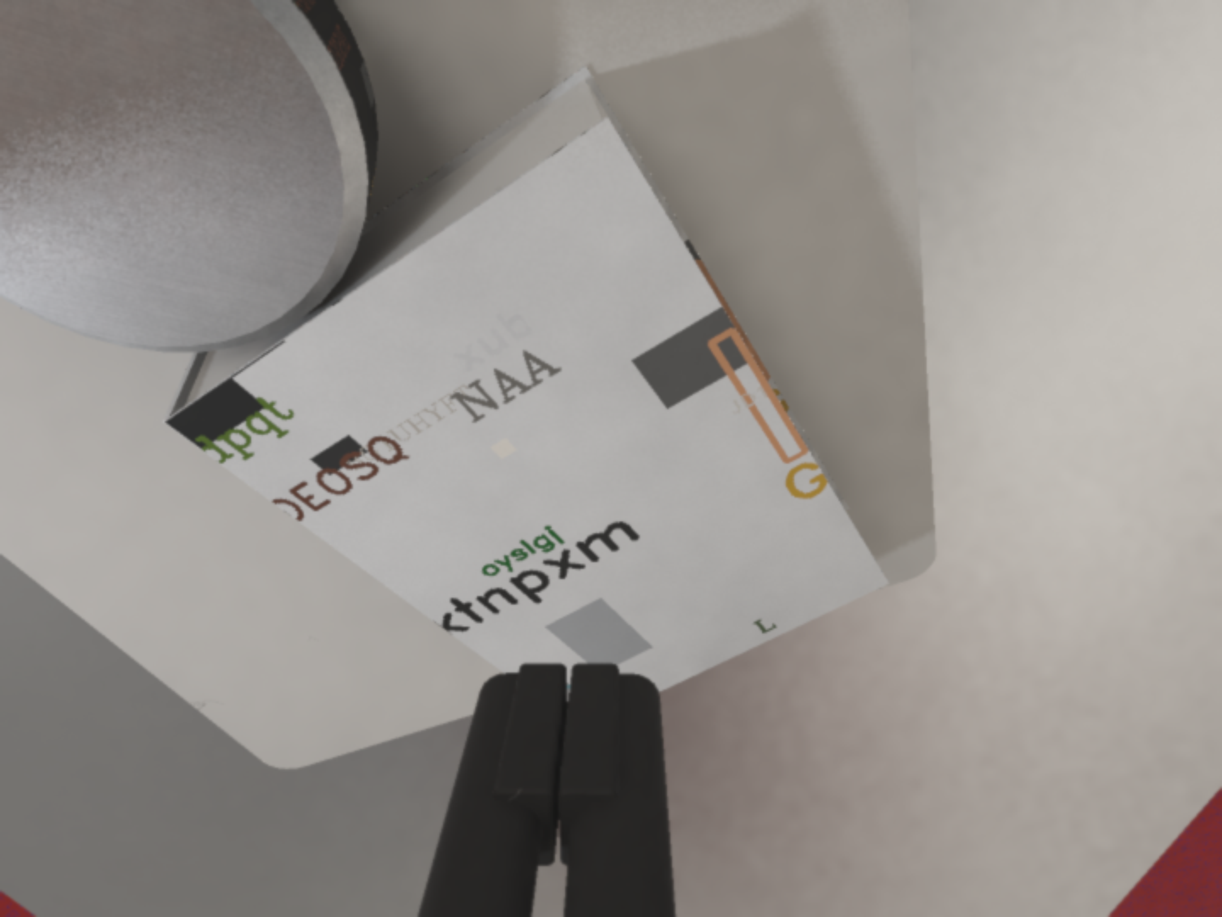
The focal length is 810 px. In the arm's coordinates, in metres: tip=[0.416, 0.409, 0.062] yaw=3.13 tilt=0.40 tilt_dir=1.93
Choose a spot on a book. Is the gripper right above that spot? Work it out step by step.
Book: pixel (542, 418)
Spot straight below the gripper: (538, 438)
Error right in the image ~ 0.002 m
Error up in the image ~ 0.006 m
Image right, in the arm's axes = (cos(yaw), sin(yaw)) = (cos(3.13), sin(3.13)) = (-1.000, 0.012)
Image up, in the arm's axes = (-sin(yaw), cos(yaw)) = (-0.012, -1.000)
Move = error right * image right + error up * image up = 0.002 * (-1.000, 0.012) + 0.006 * (-0.012, -1.000) = (-0.002, -0.006) m
New position = tip + move = (0.416, 0.409) + (-0.002, -0.006) = (0.414, 0.403) m
Distance to move = sqrt((-0.002)**2 + (-0.006)**2) = 0.006 m
Lined up (within 0.02 m)? 0.006 < 0.02, so yes
